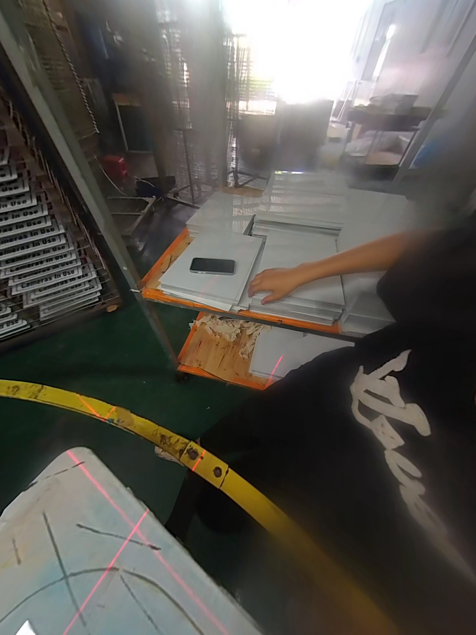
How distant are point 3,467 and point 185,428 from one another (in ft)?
3.830

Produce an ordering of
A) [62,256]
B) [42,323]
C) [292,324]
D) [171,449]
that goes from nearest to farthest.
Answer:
[171,449]
[292,324]
[62,256]
[42,323]

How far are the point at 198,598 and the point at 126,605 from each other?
3.22 inches

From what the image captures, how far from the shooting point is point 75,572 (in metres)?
0.247

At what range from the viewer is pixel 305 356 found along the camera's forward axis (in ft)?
3.572

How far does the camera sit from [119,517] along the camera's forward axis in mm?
282

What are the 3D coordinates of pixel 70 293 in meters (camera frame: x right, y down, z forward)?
(-1.053, -0.150, 1.263)

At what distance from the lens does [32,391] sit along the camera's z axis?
0.519 meters

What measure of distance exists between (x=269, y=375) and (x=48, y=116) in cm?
111.3

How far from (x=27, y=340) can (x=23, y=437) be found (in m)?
0.699

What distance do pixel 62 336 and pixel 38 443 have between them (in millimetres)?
777

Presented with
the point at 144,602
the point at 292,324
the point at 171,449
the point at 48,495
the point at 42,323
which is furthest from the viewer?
the point at 42,323

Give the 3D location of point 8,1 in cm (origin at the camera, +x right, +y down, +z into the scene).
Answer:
(-30.1, -41.5, 26.4)

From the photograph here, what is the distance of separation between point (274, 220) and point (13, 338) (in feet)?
5.412

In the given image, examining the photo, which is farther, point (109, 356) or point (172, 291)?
point (109, 356)

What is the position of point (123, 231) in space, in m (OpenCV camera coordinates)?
(-1.142, -0.856, 2.000)

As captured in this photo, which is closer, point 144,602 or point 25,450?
point 144,602

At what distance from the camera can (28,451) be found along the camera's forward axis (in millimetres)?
1335

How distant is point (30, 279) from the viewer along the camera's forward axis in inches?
42.87

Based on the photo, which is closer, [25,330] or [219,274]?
[219,274]

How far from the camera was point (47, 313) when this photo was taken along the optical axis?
124.7cm

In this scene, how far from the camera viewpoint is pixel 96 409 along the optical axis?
0.498 metres

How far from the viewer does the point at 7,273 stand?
1.008 meters
